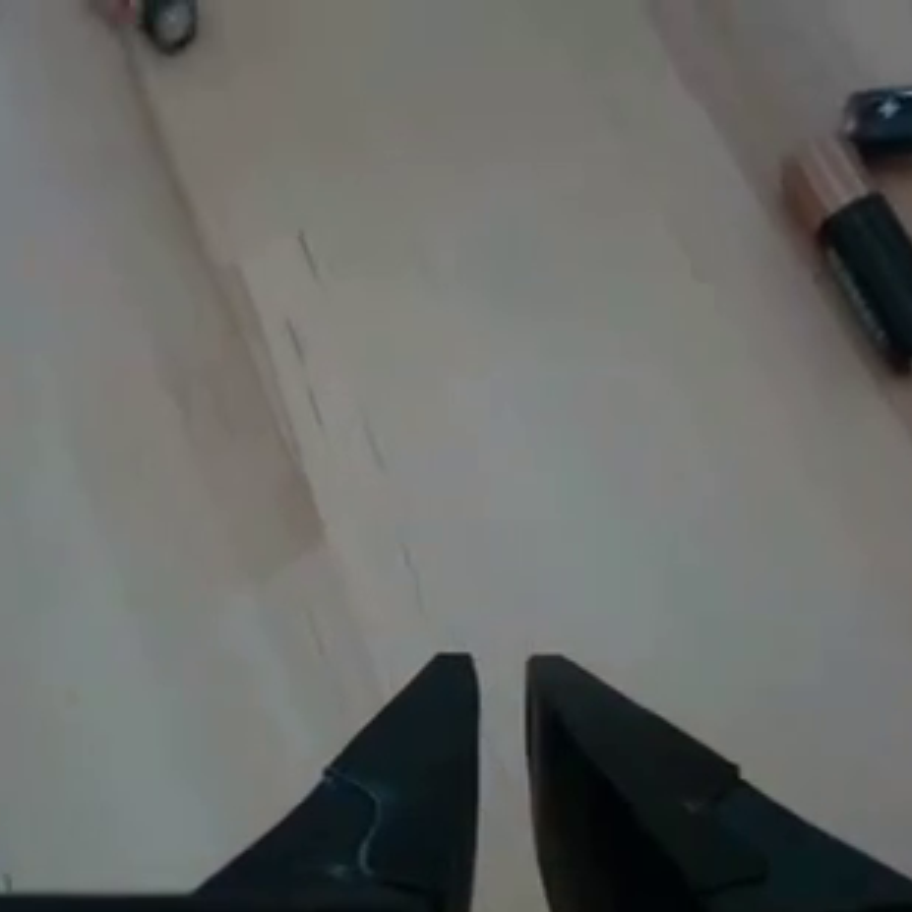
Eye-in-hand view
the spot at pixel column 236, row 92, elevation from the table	0 millimetres
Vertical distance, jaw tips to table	70 millimetres
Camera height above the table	180 millimetres
